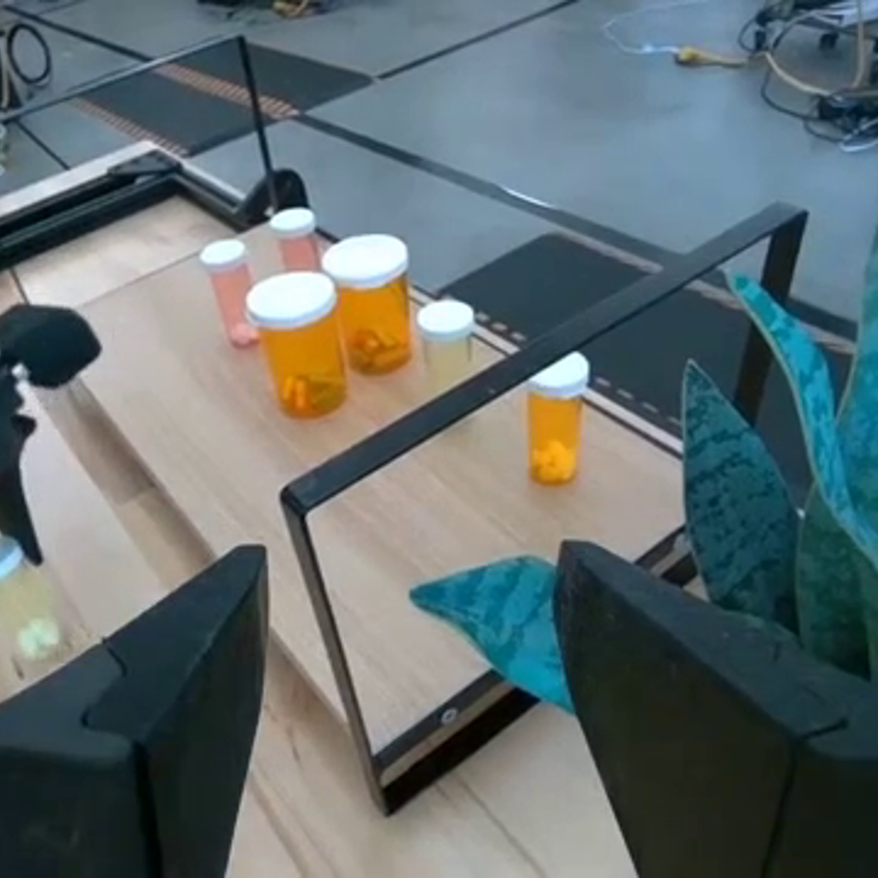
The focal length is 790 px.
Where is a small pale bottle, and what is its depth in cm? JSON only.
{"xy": [442, 315], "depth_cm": 37.4}
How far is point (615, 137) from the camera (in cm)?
277.0
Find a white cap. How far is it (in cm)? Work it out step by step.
Position in the image: (291, 301)
Opposite edges: (247, 299), (335, 299)
Size in pixels = 335 − 247 = 88 px
Actual size ≈ 4.6 cm
Depth = focal length × actual size / size in pixels = 790 × 4.6 / 88 = 41.3 cm
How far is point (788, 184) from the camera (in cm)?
235.0
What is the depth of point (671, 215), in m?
2.31
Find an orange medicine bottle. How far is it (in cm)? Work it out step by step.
Position in the image: (362, 264)
Opposite edges: (363, 238), (371, 371)
Size in pixels = √((371 − 363)² + (371 − 238)²) = 133 px
Actual size ≈ 7.4 cm
Depth = focal length × actual size / size in pixels = 790 × 7.4 / 133 = 44.0 cm
